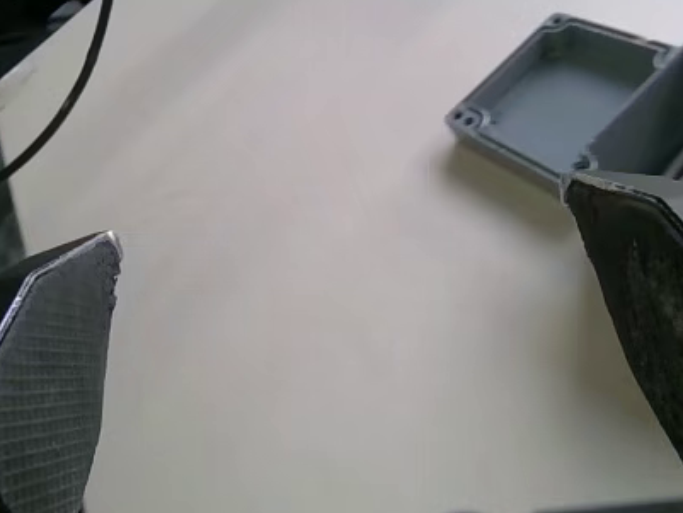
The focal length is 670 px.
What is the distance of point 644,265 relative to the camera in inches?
3.34

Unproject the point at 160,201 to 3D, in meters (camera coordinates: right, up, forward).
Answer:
(-0.099, 0.030, 0.357)

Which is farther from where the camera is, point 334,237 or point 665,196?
point 334,237

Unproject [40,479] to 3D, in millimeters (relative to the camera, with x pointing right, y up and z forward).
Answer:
(-32, -24, 71)

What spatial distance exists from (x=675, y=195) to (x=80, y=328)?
0.076m

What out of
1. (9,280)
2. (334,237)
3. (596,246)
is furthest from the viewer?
(334,237)

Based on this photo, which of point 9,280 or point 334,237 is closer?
point 9,280

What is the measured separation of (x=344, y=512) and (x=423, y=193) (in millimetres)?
126

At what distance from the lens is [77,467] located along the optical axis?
0.262ft

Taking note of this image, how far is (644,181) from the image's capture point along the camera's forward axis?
88mm

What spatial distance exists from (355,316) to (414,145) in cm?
8.3

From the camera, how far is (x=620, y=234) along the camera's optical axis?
0.091 metres

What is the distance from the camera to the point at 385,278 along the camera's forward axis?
10.34 inches

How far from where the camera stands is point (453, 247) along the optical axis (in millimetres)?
255

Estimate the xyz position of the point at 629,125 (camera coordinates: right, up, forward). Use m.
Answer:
(0.097, 0.045, 0.230)

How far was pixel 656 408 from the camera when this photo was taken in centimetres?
8.7

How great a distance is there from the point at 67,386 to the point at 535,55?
0.843 feet

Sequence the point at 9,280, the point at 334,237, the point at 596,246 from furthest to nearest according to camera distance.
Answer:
the point at 334,237 → the point at 596,246 → the point at 9,280

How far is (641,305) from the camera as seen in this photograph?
0.286ft

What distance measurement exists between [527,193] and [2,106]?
1.530 ft

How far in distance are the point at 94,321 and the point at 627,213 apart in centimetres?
7.2

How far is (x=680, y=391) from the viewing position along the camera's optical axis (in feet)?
0.264
